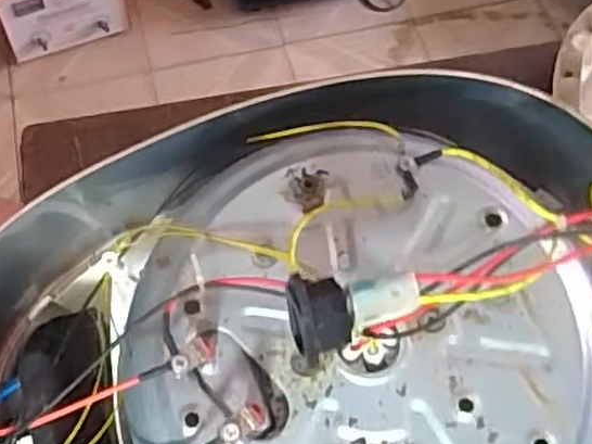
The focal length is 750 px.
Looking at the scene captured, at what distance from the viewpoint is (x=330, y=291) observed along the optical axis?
276 mm

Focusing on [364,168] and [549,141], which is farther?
[549,141]

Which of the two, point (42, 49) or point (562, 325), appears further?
point (42, 49)

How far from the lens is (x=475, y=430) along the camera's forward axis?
1.005ft

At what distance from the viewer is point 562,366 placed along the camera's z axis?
31.5 centimetres

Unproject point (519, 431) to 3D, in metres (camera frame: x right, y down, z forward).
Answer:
(0.087, 0.082, 0.306)

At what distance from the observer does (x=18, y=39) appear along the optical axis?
140.9 cm

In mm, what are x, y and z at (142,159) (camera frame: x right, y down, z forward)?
(-84, -34, 400)

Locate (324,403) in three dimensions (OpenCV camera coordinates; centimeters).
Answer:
(1.1, 7.3, 31.0)

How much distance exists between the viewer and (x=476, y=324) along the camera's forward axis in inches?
12.60

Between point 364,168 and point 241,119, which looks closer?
point 364,168

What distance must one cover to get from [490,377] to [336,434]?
6.7cm

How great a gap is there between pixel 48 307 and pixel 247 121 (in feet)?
0.534

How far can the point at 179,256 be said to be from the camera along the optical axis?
336mm

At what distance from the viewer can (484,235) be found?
0.333 m

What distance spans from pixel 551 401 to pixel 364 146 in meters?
0.133

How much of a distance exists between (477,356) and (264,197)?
0.113 m

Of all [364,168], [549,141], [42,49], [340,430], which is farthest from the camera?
[42,49]

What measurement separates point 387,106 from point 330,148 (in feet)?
0.166

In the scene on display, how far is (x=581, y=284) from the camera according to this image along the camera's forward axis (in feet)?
1.090

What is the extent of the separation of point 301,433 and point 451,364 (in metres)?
0.067

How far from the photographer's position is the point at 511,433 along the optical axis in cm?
30.6

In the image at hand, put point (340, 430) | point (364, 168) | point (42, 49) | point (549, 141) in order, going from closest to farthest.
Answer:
1. point (340, 430)
2. point (364, 168)
3. point (549, 141)
4. point (42, 49)
